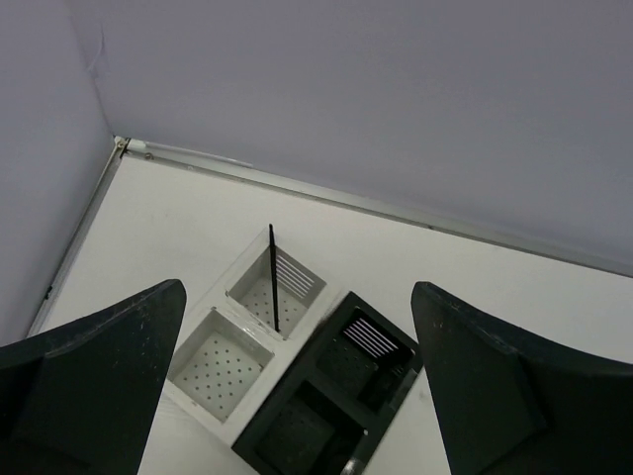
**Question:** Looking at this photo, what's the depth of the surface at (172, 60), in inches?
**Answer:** ~17.8 inches

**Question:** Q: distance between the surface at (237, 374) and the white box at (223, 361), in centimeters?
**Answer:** ~2.3 centimeters

